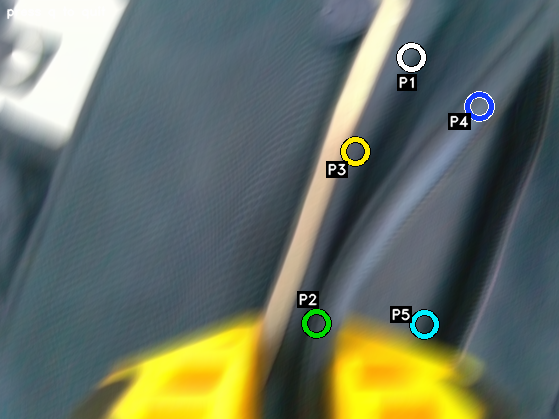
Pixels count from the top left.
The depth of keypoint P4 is 0.068 metres.
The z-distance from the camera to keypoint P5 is 0.113 metres.
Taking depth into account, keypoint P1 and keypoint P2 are 0.068 metres apart.
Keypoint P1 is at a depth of 0.085 metres.
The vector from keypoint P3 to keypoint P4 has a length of 0.027 metres.
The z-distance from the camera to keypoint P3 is 0.083 metres.
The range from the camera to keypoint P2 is 0.071 metres.
